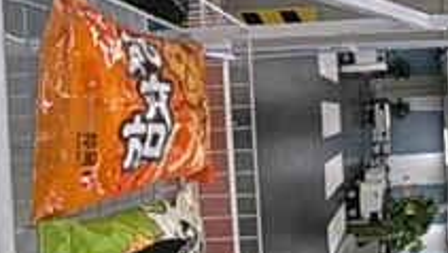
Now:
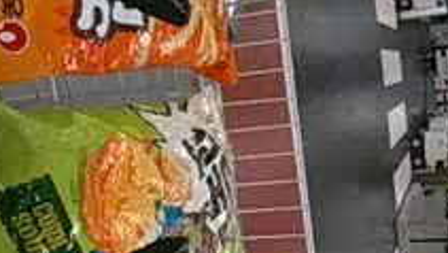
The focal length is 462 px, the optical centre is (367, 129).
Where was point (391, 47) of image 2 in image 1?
[332, 100]
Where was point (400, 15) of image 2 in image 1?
[341, 69]
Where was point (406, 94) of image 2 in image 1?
[344, 146]
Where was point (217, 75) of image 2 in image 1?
[200, 178]
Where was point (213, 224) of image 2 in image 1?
out of view
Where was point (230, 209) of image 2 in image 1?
out of view
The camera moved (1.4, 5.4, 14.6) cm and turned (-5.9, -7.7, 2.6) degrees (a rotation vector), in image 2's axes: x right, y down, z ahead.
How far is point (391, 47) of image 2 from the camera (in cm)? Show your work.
Match in image 1: (332, 100)
Lens distortion: small
Without the rotation = (332, 100) rotated by (5.9, 7.7, -2.6) degrees = (392, 52)
Parallax in y = 52 − 47 = 5 px, too small to triangulate
Depth ≈ 775.3 cm
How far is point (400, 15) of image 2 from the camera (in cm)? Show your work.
Match in image 1: (341, 69)
Lens distortion: small
Without the rotation = (341, 69) rotated by (5.9, 7.7, -2.6) degrees = (399, 19)
Parallax in y = 19 − 15 = 4 px, too small to triangulate
Depth ≈ 856.6 cm
